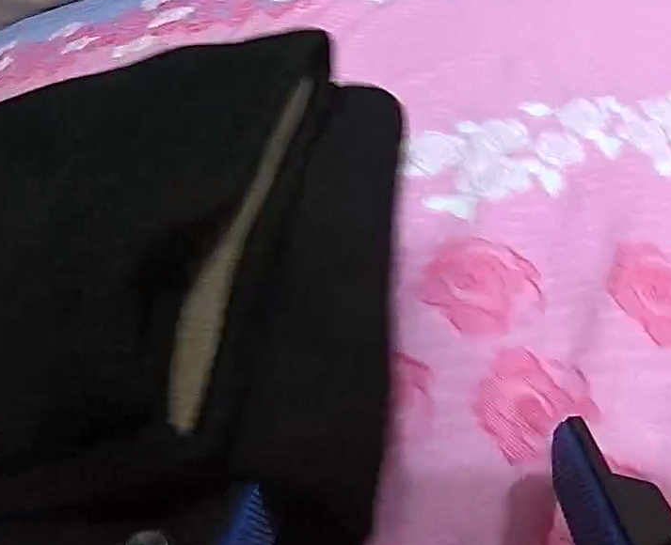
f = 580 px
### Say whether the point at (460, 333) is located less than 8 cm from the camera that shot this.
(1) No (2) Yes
(1) No

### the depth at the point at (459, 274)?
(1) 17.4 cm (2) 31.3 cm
(1) 17.4 cm

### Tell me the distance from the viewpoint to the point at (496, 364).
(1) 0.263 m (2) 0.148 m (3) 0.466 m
(2) 0.148 m

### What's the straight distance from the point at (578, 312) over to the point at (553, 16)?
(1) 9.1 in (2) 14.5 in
(1) 9.1 in

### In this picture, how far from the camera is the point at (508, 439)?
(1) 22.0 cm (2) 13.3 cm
(2) 13.3 cm

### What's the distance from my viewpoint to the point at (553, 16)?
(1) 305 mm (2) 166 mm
(1) 305 mm

